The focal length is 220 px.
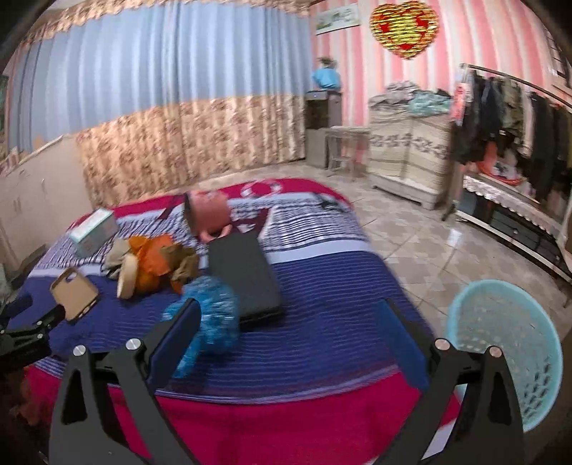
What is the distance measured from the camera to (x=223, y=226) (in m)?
0.36

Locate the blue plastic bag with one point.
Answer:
(211, 315)

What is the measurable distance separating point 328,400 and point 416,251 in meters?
1.24

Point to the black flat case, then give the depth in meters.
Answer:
[247, 276], 0.252 meters

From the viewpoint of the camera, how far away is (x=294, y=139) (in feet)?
9.22

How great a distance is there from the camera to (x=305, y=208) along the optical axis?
16.08 inches

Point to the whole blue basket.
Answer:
[507,344]

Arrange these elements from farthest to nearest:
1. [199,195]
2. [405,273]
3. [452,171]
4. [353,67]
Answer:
[353,67]
[452,171]
[405,273]
[199,195]

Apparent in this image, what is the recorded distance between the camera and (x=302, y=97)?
2.56 m

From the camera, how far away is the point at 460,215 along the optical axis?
1424mm

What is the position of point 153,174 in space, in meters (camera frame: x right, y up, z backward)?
(-1.445, 0.644, -2.001)

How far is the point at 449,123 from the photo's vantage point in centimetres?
118.8

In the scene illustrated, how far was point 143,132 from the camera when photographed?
1.74 metres

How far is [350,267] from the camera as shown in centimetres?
27.3

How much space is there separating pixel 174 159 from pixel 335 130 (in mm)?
1778

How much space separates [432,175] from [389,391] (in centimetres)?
185.5

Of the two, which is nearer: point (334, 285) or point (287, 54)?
point (334, 285)

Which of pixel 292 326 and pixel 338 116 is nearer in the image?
pixel 292 326

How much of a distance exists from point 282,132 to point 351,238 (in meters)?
2.71

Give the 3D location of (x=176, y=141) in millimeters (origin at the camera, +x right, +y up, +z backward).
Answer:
(-1196, 996, -2009)
